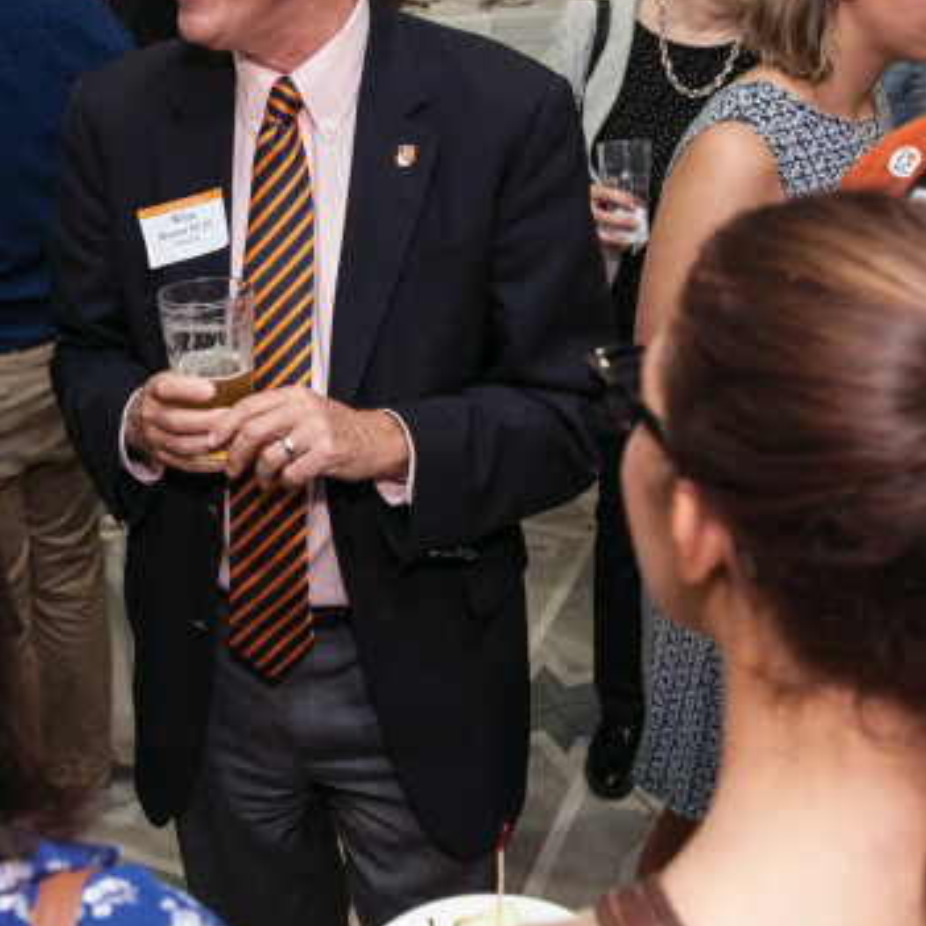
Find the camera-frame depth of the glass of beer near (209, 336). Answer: 1.23 m
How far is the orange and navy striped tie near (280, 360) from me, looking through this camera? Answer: 1.34 m
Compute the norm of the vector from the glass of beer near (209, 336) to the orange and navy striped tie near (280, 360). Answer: 0.12 m
